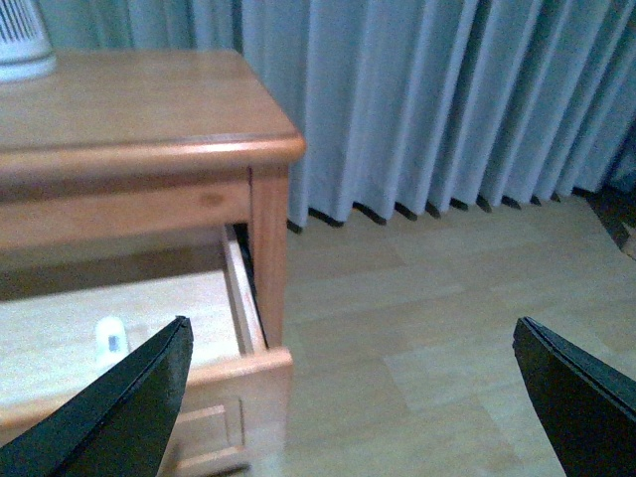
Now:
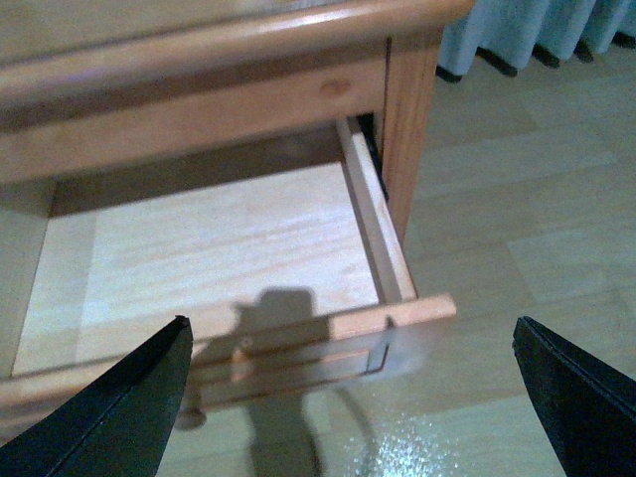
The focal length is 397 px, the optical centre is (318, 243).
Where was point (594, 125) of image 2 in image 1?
[445, 263]
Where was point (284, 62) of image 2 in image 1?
[170, 177]
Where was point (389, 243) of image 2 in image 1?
[250, 322]
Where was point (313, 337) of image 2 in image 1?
hidden
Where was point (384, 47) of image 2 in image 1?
[247, 174]
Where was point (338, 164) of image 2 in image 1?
[221, 271]
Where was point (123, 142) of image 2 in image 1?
[21, 230]
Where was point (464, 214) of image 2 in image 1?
[345, 333]
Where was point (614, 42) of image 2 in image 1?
[452, 205]
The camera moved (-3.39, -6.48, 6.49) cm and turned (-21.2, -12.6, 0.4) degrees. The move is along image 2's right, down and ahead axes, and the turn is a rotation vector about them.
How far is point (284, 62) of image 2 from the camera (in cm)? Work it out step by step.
In image 1: (170, 177)
Lens distortion: small
Corrected for the turn = (170, 177) rotated by (21.2, 12.6, -0.4) degrees = (250, 18)
Disparity in y = 18 − 62 = -44 px
Pixels from centre = 18 − 243 = -225 px
Depth = (focal length × move down − pixels from centre × move ahead) ÷ disparity = (397 × (-6.48) − (-225) × 6.49) ÷ (-44) = (-2572.56 − (-1460.25)) ÷ (-44) = -1112.31 ÷ (-44) = 25.3 cm
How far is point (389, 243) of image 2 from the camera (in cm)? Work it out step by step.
In image 1: (250, 322)
Lens distortion: small
Corrected for the turn = (250, 322) rotated by (21.2, 12.6, -0.4) degrees = (339, 173)
Disparity in y = 173 − 243 = -70 px
Pixels from centre = 173 − 243 = -70 px
Depth = (focal length × move down − pixels from centre × move ahead) ÷ disparity = (397 × (-6.48) − (-70) × 6.49) ÷ (-70) = (-2572.56 − (-454.3)) ÷ (-70) = -2118.26 ÷ (-70) = 30.3 cm
